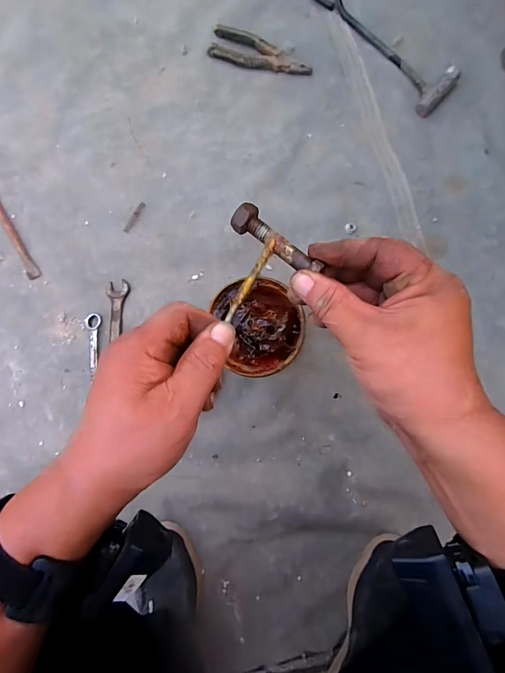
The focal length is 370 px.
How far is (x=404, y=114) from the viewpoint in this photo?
55.5 cm

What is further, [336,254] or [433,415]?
[336,254]

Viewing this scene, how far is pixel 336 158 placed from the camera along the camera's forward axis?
57.1 cm

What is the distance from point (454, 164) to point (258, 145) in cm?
29.6

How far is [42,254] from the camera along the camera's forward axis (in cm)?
62.6

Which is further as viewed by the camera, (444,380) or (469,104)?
(469,104)

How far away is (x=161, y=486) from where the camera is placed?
57.2 centimetres

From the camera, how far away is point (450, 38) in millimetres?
562

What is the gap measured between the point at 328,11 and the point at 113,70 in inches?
13.85

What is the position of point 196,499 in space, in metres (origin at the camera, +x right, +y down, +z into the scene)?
(-0.087, 0.253, 0.577)

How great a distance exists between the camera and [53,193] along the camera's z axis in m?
0.623

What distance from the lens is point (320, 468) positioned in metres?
0.569

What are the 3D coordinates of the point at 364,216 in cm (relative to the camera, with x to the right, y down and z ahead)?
(17.2, -18.3, 56.7)

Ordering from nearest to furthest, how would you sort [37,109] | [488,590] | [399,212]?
[488,590], [399,212], [37,109]

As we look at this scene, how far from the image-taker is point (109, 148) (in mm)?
611

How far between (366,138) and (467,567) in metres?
0.562

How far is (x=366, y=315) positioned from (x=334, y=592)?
21.17 inches

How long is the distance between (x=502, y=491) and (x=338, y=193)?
484mm

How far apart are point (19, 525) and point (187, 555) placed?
1.442ft

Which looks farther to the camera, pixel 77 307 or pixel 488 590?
pixel 77 307

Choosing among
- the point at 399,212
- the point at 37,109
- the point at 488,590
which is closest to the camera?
the point at 488,590

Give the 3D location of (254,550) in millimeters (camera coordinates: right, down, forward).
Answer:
(3, 328, 569)

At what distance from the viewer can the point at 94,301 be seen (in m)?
0.620
